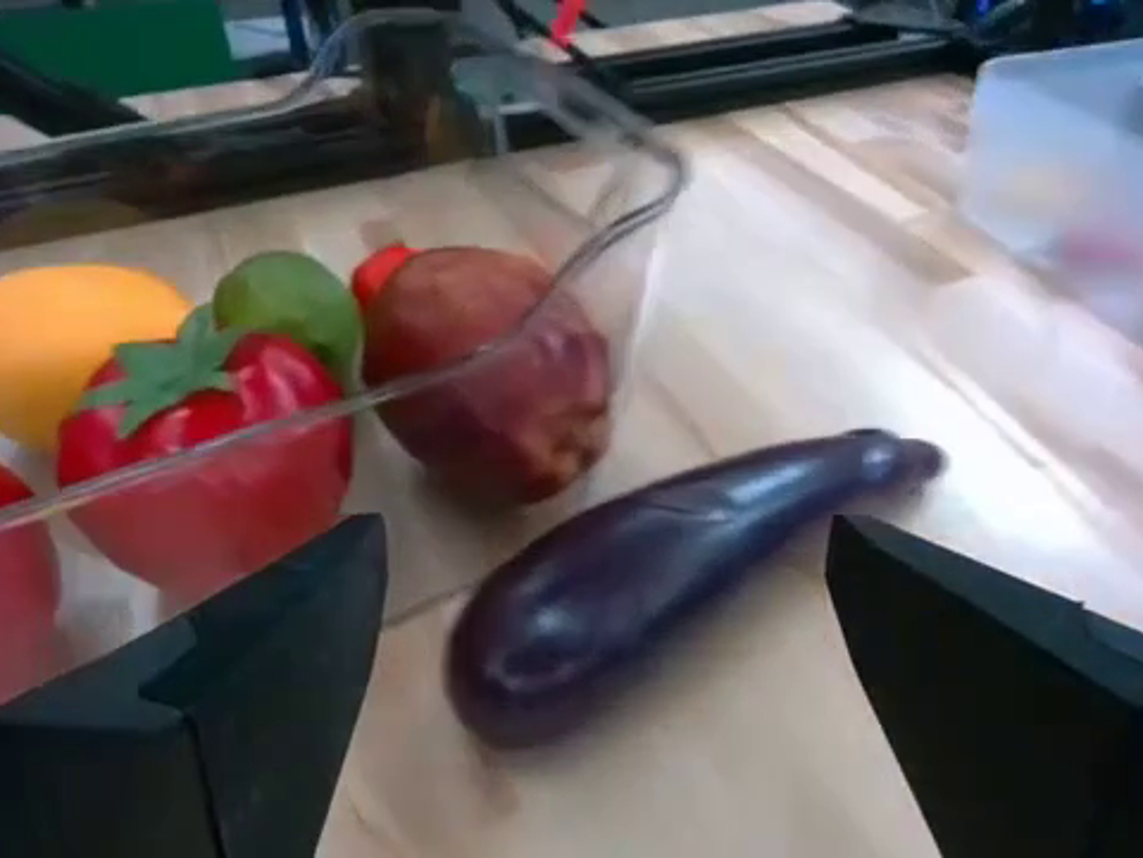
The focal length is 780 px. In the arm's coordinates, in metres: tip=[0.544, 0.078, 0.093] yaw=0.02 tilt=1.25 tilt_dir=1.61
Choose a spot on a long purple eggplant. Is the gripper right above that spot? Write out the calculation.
Long purple eggplant: at (665, 573)
Spot straight below the gripper: (617, 835)
Offset right in the image ≈ 0.014 m
Offset up in the image ≈ 0.043 m
Image right, in the arm's axes = (cos(yaw), sin(yaw)) = (cos(0.02), sin(0.02)) = (1.000, 0.020)
Image up, in the arm's axes = (-sin(yaw), cos(yaw)) = (-0.020, 1.000)
Move = offset right × image right + offset up × image up = 0.014 × (1.000, 0.020) + 0.043 × (-0.020, 1.000) = (0.013, 0.043) m
Target = tip + move = (0.544, 0.078) + (0.013, 0.043) = (0.557, 0.121) m
Length of the move = √(0.013² + 0.043²) = 0.045 m
Lined up (within 0.02 m)? 0.045 ≥ 0.02, so no
